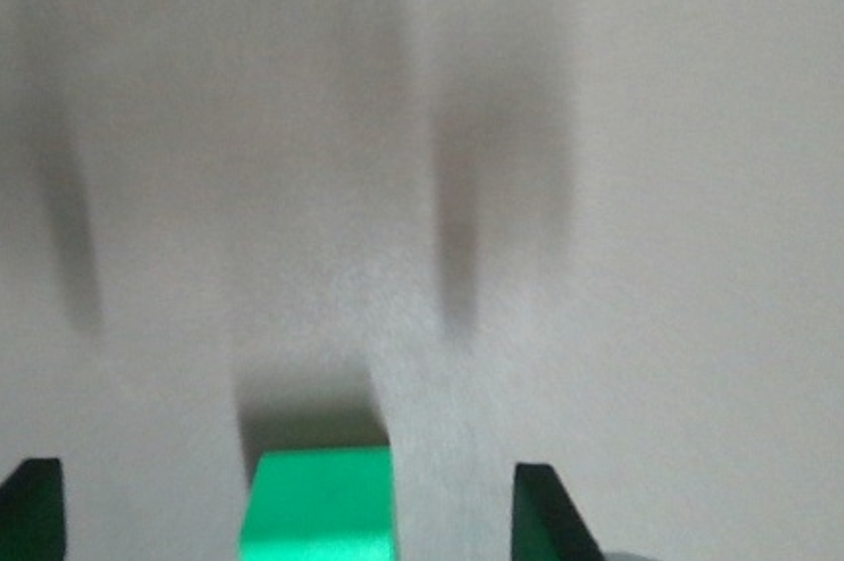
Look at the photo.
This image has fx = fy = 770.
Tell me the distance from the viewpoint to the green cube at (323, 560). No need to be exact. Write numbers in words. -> six inches
